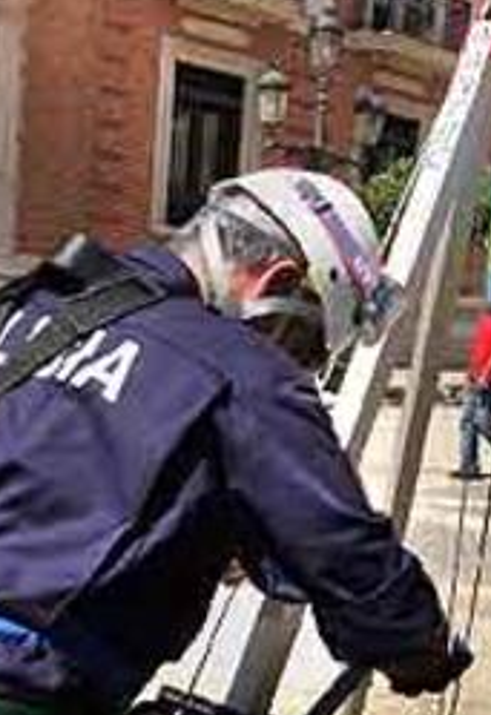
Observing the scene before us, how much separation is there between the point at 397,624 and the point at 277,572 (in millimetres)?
161

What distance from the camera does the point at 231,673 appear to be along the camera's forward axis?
2.15m

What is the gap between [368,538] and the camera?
5.31ft

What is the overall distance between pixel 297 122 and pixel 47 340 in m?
20.2

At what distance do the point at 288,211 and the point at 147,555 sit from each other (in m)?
0.53

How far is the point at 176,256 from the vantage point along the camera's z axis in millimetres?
1800

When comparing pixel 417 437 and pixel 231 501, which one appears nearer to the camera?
pixel 231 501

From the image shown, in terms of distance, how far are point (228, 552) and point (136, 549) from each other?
0.16 metres

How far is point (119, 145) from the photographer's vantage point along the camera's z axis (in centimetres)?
1892

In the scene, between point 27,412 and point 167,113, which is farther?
point 167,113

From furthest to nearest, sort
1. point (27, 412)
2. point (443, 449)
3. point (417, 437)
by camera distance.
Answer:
point (443, 449)
point (417, 437)
point (27, 412)

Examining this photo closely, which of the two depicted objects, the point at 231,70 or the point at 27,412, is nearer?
the point at 27,412

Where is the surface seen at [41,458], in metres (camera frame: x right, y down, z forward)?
(-0.24, 0.12, 1.58)

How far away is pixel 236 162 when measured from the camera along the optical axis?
20903mm

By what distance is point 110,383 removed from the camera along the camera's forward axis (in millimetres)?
1600

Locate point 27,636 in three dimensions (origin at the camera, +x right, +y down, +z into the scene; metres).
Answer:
(-0.25, 0.33, 1.59)

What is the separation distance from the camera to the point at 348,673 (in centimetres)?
224

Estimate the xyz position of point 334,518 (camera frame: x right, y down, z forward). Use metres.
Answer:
(0.11, 0.19, 1.60)

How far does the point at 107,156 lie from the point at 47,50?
1678 mm

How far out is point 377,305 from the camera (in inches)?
82.4

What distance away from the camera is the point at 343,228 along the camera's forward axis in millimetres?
1904

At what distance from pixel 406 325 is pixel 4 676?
41.5 inches

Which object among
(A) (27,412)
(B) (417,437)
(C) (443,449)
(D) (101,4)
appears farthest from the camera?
(D) (101,4)
